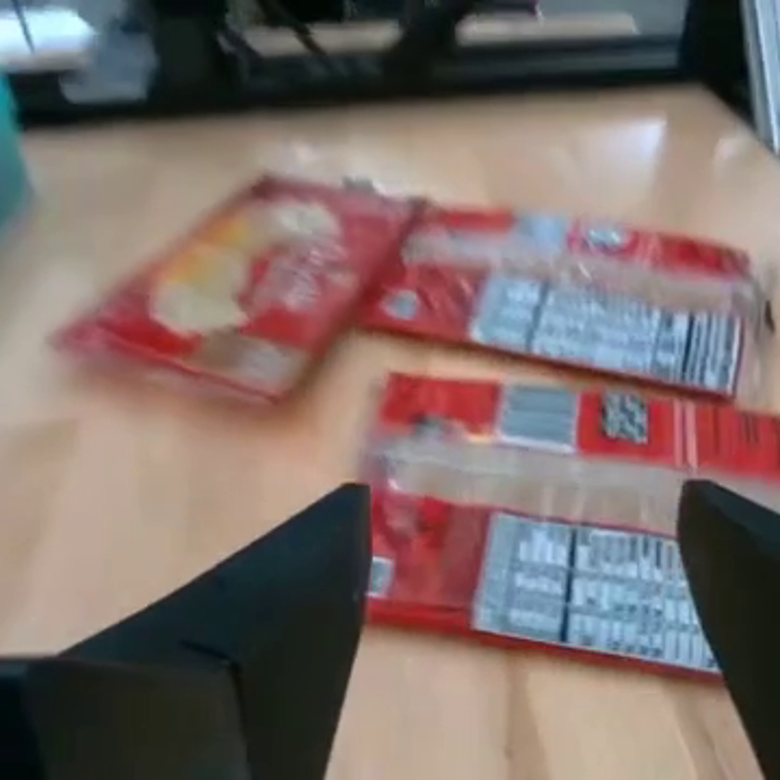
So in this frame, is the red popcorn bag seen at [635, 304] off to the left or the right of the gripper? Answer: right
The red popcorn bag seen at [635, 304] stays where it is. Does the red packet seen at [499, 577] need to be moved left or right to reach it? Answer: right
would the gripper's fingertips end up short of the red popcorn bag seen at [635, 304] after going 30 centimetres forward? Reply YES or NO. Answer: NO
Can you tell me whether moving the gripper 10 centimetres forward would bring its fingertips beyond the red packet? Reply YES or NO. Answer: YES
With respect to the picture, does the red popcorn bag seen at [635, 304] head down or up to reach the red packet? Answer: down
